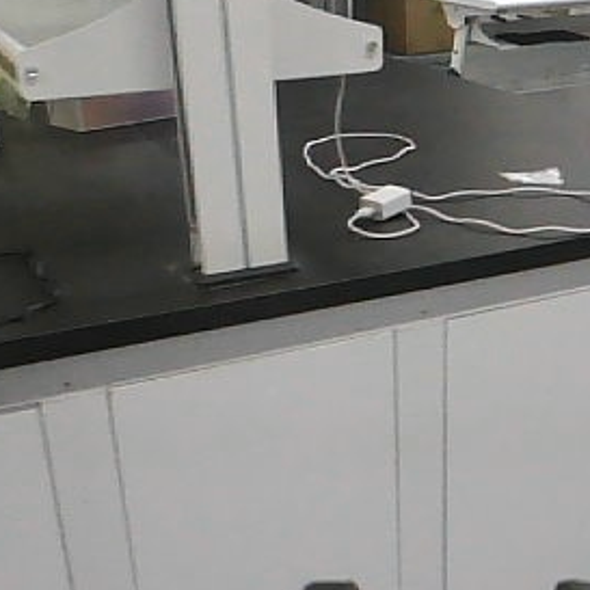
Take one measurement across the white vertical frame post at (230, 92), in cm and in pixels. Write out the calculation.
Actual size ≈ 8.3 cm
Endpoints: (181, 97), (273, 88)
Size in the image = √((273 - 181)² + (97 - 88)²) = 92 px
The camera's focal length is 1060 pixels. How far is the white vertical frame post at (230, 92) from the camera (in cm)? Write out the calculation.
Depth = focal length × actual size / size in the image = 1060 × 8.3 / 92 = 95.6 cm
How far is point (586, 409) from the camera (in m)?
1.22
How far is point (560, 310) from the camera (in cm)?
114.7
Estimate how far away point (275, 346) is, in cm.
100.3
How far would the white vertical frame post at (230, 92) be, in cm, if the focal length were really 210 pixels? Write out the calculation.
Depth = focal length × actual size / size in the image = 210 × 8.3 / 92 = 18.9 cm
